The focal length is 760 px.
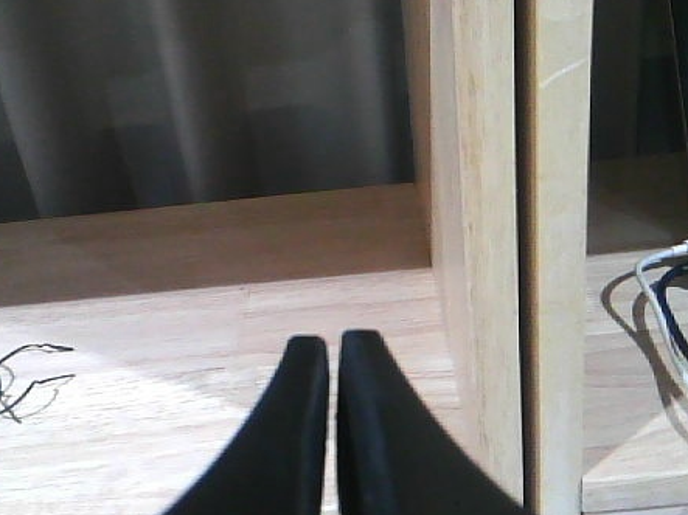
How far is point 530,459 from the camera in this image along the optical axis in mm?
311

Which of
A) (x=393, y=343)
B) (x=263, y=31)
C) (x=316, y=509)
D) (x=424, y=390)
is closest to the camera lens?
(x=316, y=509)

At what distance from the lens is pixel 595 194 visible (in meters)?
0.561

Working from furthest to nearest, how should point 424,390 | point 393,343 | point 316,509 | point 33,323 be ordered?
1. point 33,323
2. point 393,343
3. point 424,390
4. point 316,509

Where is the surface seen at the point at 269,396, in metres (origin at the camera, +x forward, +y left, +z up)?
(0.099, 0.009, -0.017)

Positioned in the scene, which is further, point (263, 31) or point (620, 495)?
point (263, 31)

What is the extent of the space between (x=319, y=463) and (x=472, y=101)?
16.9 cm

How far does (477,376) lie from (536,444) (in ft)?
0.133

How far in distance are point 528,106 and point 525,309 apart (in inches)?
2.86

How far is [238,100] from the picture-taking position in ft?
2.090

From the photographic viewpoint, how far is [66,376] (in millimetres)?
414

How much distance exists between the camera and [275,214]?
580 mm

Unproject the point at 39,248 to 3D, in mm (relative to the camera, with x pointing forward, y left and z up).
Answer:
(564, 223, 6)

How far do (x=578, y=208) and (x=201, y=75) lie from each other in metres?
0.426

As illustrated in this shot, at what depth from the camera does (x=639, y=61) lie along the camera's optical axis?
1.924ft

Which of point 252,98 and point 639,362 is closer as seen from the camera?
point 639,362

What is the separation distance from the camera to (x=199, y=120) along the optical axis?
622 mm

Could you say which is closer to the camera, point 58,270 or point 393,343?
point 393,343

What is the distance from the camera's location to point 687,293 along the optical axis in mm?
421

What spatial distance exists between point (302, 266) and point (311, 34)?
22.1 cm

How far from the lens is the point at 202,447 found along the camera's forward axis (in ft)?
1.176

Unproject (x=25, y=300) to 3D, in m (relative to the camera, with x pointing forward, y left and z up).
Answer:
(0.494, 0.203, -0.027)

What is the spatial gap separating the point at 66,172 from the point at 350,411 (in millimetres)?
599
